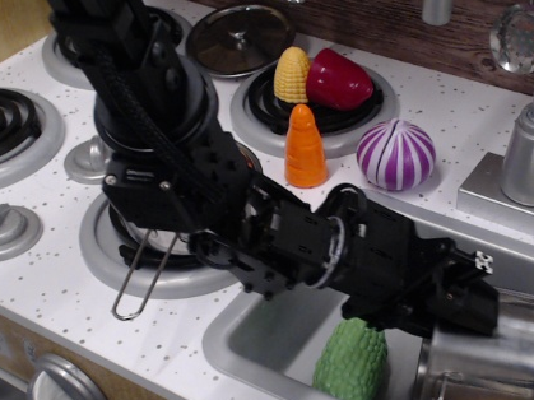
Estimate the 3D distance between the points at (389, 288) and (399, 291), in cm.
0.6
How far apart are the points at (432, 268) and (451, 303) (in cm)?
2.8
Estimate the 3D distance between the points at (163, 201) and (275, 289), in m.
0.113
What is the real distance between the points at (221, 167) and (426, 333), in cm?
17.0
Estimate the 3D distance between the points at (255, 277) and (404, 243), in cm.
8.5
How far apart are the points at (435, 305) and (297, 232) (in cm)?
8.6
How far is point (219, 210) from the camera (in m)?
0.341
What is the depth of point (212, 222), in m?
0.333
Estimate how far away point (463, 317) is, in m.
0.429
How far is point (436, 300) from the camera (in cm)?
41.3
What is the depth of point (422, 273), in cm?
40.2
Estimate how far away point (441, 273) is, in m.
0.416
